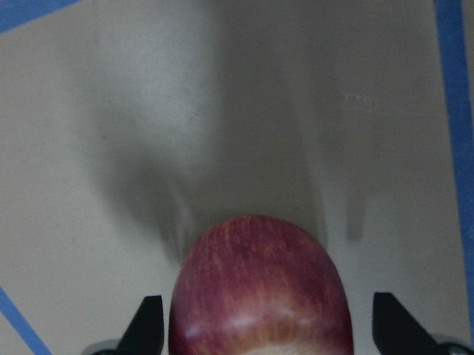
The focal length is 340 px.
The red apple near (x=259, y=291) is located 4.7 cm from the end effector's fingertips.
